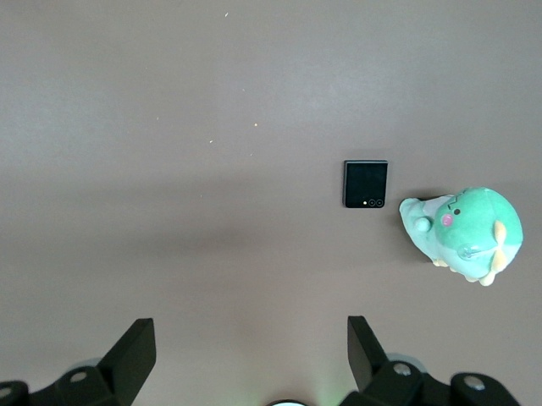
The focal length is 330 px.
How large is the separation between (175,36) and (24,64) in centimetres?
25.9

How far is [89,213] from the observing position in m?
0.599

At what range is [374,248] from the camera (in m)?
0.603

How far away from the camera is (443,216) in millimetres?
454

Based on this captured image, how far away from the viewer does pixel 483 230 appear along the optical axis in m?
0.414

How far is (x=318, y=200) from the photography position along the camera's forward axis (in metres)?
0.585

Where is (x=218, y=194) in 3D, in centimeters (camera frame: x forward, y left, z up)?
(58.6, 9.8, 1.7)

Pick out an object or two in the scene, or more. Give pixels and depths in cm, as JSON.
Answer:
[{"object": "toy", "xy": [461, 233], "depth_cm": 42.7}, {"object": "phone", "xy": [366, 183], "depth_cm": 57.3}]

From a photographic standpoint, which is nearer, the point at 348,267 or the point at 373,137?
the point at 373,137

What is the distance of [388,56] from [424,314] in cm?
47.9

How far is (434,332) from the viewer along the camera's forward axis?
25.25 inches

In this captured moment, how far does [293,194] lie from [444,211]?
241 mm

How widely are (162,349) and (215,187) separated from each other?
0.357 m

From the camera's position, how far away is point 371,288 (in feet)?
2.041

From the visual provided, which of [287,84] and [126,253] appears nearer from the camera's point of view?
[287,84]

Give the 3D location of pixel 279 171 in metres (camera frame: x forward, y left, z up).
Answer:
(0.575, -0.010, 0.058)

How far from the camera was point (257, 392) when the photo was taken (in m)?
0.682

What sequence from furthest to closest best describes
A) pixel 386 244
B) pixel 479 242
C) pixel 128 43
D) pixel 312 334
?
pixel 312 334 → pixel 386 244 → pixel 128 43 → pixel 479 242
